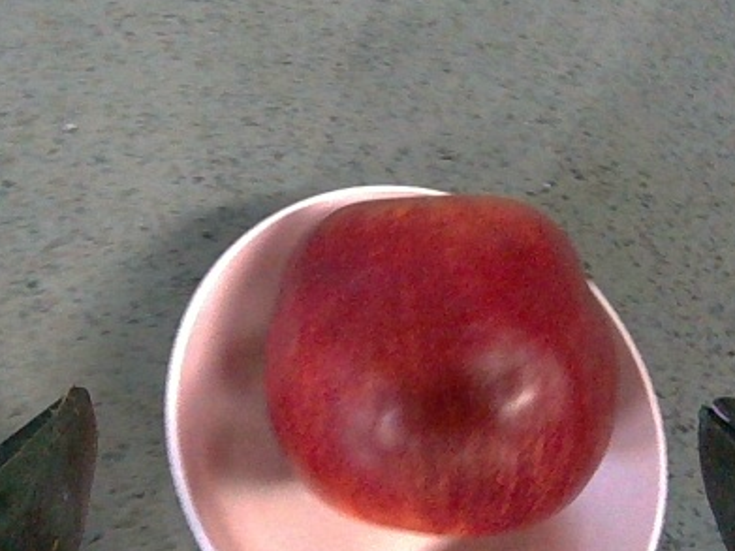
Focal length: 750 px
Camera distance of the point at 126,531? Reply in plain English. About 18.3 cm.
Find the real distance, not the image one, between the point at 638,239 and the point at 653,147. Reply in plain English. Approximately 5.0 cm.
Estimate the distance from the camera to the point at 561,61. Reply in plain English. Maybe 31.6 cm.
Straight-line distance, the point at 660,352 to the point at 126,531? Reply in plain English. roughly 17.5 cm
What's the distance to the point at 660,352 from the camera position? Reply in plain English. 25.3 cm, roughly.
